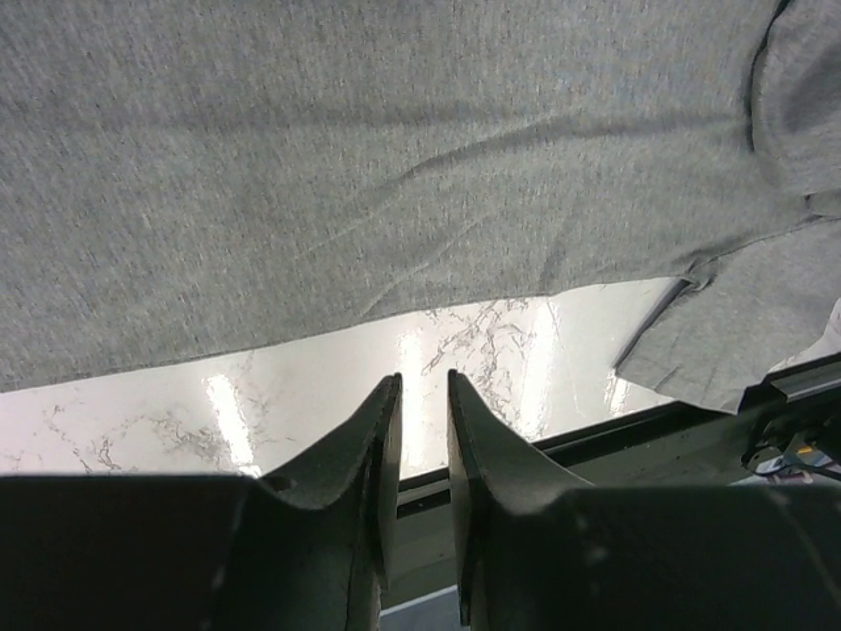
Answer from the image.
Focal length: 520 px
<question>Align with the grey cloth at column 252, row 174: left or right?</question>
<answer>left</answer>
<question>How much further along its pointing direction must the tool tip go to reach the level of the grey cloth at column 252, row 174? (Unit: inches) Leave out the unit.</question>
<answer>3.6</answer>
